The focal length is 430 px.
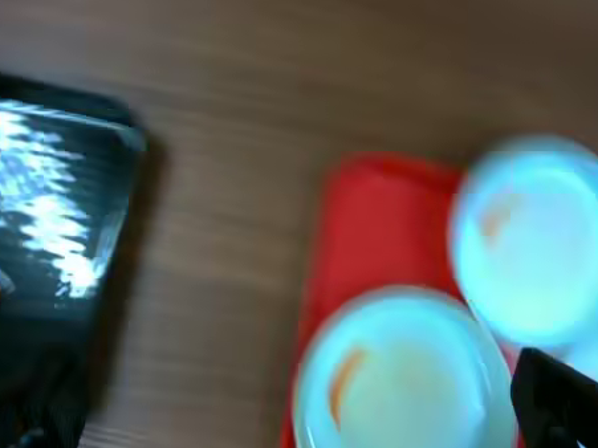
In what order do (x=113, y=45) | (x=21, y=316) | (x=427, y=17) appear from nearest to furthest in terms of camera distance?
(x=21, y=316) → (x=113, y=45) → (x=427, y=17)

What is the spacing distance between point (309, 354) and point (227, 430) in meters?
0.085

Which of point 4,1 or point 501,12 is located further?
point 501,12

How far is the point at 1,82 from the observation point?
1.072ft

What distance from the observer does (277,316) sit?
0.352m

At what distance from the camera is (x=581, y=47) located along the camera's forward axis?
0.450 meters

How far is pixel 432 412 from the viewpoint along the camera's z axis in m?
0.360

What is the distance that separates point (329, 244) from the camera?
36.8cm

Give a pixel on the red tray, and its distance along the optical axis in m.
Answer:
(352, 207), 0.376 m

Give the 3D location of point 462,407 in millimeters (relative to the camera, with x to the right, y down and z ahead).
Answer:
(139, 156, 365)

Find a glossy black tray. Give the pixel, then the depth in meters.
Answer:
[21, 155], 0.335 meters

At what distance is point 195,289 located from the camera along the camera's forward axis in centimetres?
34.4

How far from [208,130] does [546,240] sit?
321 millimetres

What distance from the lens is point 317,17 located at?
402 millimetres

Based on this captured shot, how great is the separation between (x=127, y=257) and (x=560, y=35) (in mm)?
480

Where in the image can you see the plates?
(405, 381)

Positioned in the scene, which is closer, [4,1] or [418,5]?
[4,1]

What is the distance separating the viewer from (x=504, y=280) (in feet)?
1.260

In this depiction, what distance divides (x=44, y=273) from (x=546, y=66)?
0.504 meters

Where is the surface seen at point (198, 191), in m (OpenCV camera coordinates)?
(-0.083, -0.027, 0.357)
